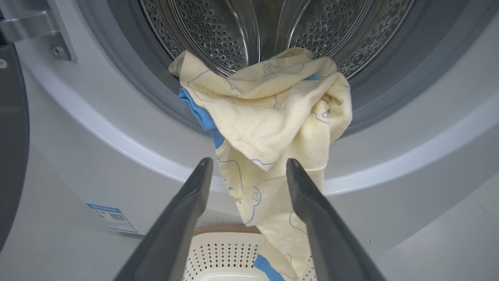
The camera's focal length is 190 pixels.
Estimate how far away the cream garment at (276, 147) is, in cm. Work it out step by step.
Real size ≈ 14.4 cm
Edge pixels: (221, 174), (351, 111)
Size in the image = √((351 − 221)² + (174 − 111)²) = 144 px
Depth = focal length × real size / size in the image = 190 × 14.4 / 144 = 19.0 cm
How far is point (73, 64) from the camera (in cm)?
17.8
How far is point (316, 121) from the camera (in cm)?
19.0
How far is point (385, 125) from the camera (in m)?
0.199
